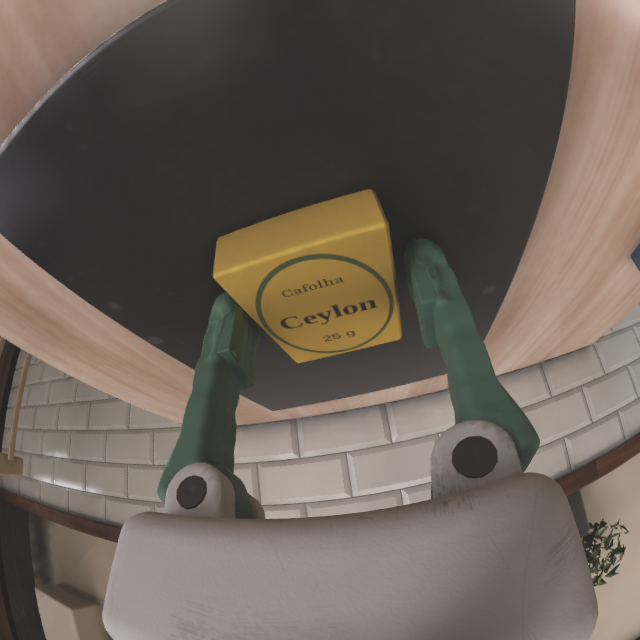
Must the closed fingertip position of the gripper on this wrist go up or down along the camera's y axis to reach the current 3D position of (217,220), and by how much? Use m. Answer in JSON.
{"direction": "up", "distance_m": 0.024}

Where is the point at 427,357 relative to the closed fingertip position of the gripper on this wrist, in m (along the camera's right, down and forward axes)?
(0.087, 0.043, 0.110)

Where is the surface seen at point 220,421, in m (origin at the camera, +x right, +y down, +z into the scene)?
(-0.031, 0.032, 0.089)

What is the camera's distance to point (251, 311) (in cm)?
11.7

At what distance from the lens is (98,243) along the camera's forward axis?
3.78 inches

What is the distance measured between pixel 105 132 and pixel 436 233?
0.13m

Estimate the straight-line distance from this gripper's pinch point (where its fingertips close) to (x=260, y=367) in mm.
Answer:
105

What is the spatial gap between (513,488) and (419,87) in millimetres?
95

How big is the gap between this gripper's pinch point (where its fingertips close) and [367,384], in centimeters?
17.2

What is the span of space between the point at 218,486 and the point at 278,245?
0.233 ft

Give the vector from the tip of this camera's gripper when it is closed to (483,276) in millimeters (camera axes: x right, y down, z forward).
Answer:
(87, -12, 15)

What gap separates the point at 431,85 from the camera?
0.06 m

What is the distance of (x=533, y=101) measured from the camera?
2.53 inches

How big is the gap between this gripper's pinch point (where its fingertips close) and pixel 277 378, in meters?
0.13

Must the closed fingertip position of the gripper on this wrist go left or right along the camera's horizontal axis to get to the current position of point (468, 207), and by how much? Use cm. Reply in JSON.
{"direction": "right", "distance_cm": 5.6}

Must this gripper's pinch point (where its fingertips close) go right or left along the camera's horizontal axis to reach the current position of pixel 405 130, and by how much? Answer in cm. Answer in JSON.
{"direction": "right", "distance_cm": 2.3}

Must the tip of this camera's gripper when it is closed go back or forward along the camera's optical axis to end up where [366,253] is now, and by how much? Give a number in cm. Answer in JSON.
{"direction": "back", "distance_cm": 3.9}

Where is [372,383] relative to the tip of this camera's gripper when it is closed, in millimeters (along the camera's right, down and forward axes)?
(47, 72, 149)

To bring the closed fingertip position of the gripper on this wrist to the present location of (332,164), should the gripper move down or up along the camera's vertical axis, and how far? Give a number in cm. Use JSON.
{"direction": "up", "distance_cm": 3.7}

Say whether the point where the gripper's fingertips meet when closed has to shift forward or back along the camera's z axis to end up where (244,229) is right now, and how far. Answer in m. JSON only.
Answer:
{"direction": "back", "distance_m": 0.032}
